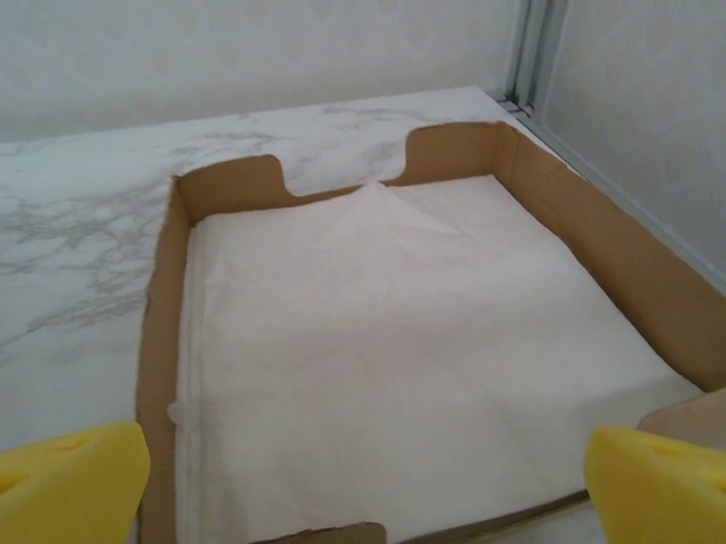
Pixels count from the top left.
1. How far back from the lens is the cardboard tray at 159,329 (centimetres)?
17.9 cm
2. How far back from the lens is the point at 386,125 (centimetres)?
41.9 cm
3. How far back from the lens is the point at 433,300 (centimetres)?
21.6 cm
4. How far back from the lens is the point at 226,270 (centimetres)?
23.8 cm
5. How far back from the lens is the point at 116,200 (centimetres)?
33.8 cm
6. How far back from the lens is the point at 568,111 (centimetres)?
46.0 cm
